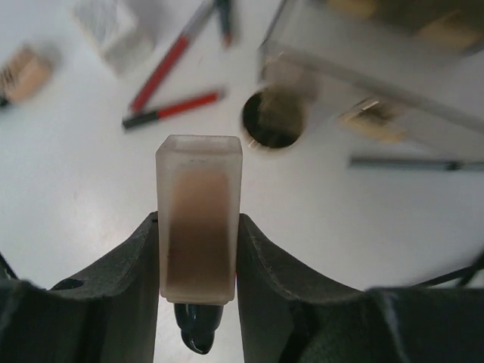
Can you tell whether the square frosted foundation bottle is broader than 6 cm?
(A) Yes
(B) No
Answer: (B) No
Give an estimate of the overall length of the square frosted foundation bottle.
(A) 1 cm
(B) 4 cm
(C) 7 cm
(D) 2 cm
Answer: (C) 7 cm
